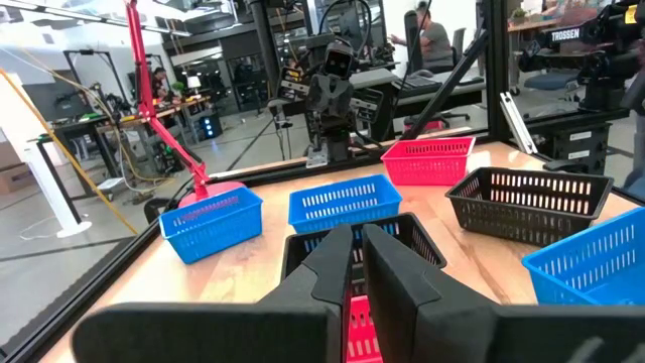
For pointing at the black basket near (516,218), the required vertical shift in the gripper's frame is down.
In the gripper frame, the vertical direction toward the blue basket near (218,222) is down.
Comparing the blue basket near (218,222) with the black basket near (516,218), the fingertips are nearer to the black basket.
